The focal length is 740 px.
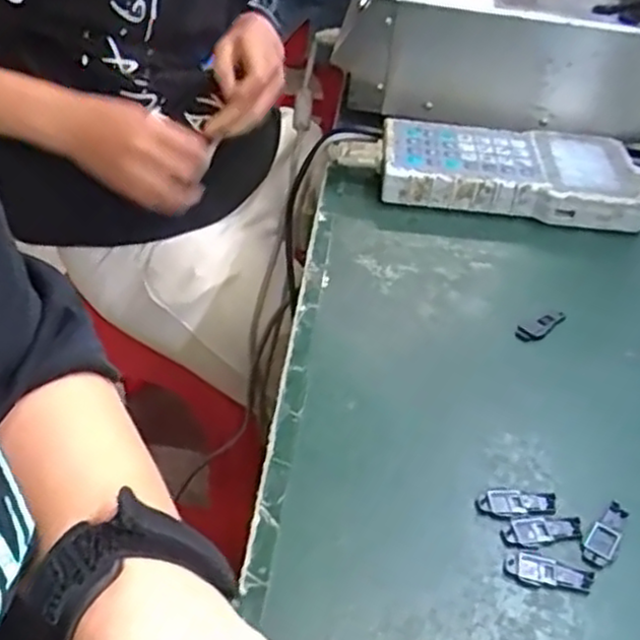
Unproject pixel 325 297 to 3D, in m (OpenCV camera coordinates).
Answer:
(0.004, -0.015, 0.483)

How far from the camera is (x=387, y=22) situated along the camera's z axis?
60.8 cm

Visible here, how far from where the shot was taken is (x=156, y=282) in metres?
0.761

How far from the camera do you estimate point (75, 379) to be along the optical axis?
0.315 meters

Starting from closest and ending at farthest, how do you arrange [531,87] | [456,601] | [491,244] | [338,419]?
[456,601] → [338,419] → [491,244] → [531,87]

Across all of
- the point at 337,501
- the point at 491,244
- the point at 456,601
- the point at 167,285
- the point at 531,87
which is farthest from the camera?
the point at 167,285

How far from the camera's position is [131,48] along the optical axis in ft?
2.361

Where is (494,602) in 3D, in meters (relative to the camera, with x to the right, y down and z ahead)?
(0.077, 0.125, 0.324)

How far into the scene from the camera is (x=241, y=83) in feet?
2.392

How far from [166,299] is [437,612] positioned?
0.510m

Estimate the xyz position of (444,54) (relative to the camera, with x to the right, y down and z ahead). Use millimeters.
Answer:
(108, -231, 644)

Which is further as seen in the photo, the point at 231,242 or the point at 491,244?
the point at 231,242

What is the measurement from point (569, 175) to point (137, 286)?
1.521 ft

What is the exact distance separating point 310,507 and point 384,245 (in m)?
0.228

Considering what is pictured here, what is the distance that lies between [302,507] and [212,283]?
430 mm

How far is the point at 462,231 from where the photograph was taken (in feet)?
1.796

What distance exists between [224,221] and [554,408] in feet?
1.611

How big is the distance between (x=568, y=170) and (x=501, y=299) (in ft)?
0.503

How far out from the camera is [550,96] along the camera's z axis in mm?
609

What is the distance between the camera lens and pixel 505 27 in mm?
580

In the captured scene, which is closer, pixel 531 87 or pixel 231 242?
pixel 531 87

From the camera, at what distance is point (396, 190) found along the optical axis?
55.1 centimetres

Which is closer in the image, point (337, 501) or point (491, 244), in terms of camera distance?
point (337, 501)
